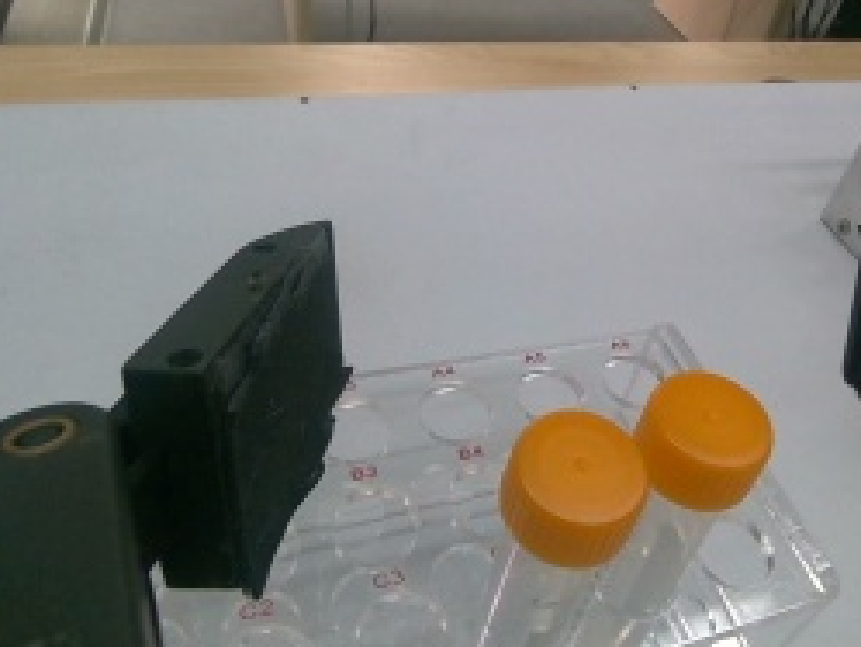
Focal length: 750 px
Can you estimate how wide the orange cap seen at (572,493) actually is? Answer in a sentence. A gripper closing on the orange cap seen at (572,493) needs an opening of about 0.019 metres.
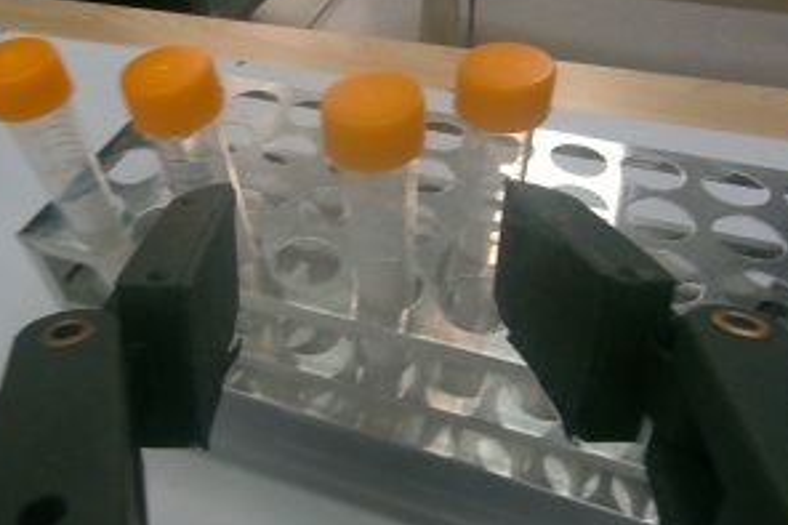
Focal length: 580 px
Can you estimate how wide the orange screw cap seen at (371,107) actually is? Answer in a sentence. A gripper closing on the orange screw cap seen at (371,107) needs an opening of about 0.019 metres.
